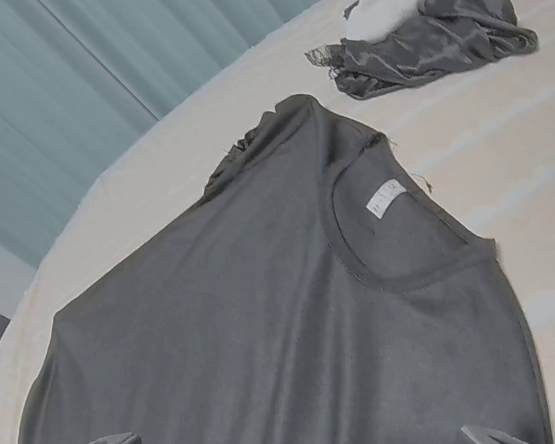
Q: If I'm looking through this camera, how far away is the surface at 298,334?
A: 8.7 in
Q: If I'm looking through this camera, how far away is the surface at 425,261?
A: 8.0 in
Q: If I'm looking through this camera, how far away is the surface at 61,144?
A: 71.1 in
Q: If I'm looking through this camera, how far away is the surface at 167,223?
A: 20.7 in
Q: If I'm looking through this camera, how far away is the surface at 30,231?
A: 84.7 in
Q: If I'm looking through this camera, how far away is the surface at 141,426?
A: 10.0 in
